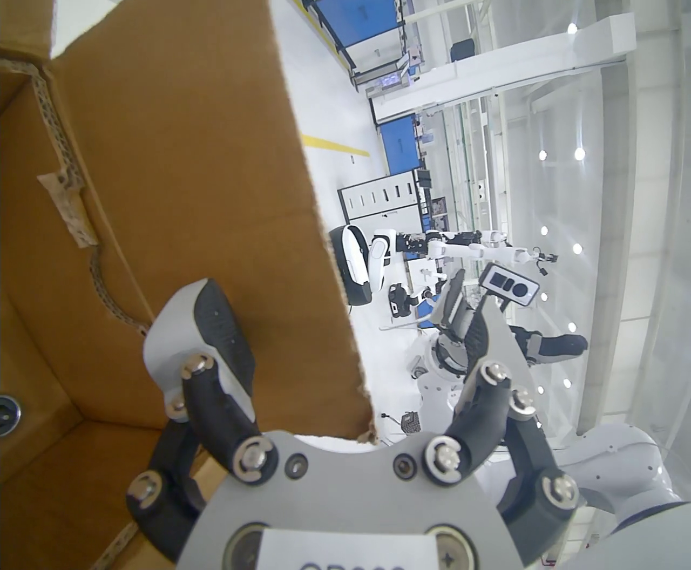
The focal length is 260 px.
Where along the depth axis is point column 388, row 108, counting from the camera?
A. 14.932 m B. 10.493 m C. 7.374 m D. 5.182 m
D.
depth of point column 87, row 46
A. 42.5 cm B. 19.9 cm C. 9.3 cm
C.
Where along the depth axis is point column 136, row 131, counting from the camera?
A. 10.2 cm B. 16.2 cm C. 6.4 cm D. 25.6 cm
A.
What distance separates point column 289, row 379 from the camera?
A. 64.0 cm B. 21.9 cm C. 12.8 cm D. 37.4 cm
C.
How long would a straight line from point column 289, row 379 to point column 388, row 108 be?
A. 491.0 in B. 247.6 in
B.
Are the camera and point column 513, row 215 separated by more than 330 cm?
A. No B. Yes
B.
